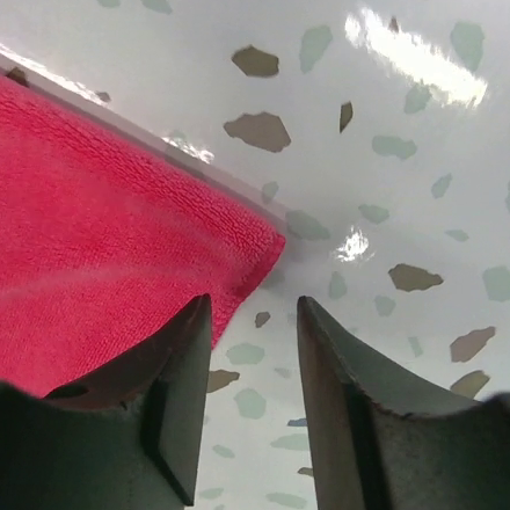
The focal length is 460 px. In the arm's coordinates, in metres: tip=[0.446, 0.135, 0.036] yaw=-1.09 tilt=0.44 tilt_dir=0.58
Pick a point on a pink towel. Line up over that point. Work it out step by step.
Pink towel: pixel (43, 243)
Spot straight below the gripper: (255, 281)
Error right in the image ≈ -0.076 m
Error up in the image ≈ 0.012 m
Image right, in the arm's axes = (cos(yaw), sin(yaw)) = (cos(-1.09), sin(-1.09)) = (0.462, -0.887)
Image up, in the arm's axes = (-sin(yaw), cos(yaw)) = (0.887, 0.462)
Move = error right · image right + error up · image up = -0.076 · (0.462, -0.887) + 0.012 · (0.887, 0.462) = (-0.024, 0.073) m
Target = tip + move = (0.446, 0.135) + (-0.024, 0.073) = (0.422, 0.208) m
Distance to move = √((-0.024)² + 0.073²) = 0.077 m
Lined up before the move (within 0.02 m)? 0.077 ≥ 0.02, so no
